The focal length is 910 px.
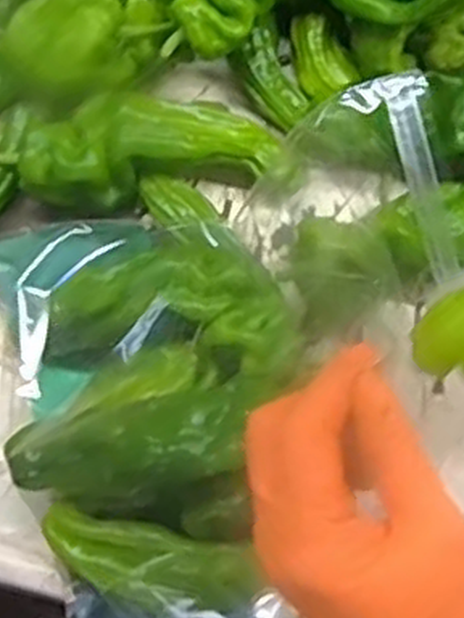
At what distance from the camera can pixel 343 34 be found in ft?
1.744

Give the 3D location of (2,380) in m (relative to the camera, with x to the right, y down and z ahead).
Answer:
(-0.133, 0.041, 0.540)

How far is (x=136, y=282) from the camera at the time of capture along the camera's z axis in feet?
1.586

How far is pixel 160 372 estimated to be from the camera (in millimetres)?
481

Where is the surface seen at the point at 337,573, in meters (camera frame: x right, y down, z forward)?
(0.035, 0.085, 0.302)

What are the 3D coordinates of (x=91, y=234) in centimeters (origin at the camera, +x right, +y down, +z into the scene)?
(-7.8, -4.3, 50.8)

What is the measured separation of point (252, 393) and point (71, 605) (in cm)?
15.0

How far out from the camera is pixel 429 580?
0.308 meters

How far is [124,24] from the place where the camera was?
1.677 feet

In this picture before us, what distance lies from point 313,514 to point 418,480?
0.041 m

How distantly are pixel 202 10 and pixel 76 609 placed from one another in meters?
0.329

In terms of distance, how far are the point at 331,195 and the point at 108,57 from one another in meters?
0.156

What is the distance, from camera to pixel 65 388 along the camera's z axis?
0.528 meters

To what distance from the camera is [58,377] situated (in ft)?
1.735

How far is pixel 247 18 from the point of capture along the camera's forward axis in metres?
0.502

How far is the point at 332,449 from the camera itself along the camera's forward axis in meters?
0.310
